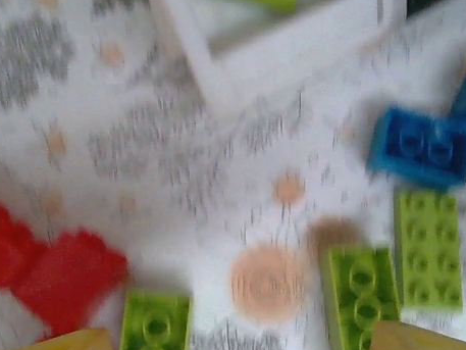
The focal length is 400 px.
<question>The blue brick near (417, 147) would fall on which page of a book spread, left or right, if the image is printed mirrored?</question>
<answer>Left.</answer>
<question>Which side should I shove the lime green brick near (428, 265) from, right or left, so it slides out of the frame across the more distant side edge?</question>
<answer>Right.</answer>
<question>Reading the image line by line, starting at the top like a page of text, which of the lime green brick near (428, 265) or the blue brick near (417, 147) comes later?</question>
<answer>The lime green brick.</answer>
